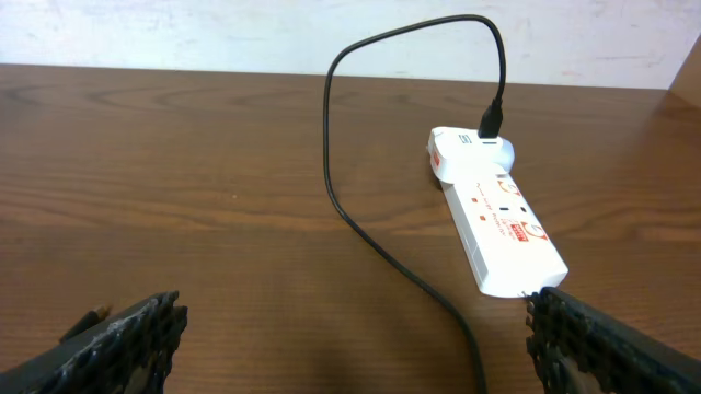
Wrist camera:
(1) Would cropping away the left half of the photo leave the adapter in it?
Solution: Yes.
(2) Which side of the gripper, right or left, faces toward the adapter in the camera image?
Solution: Right.
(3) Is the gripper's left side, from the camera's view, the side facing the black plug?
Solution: No.
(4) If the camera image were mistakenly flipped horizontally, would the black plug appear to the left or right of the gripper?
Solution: Left.
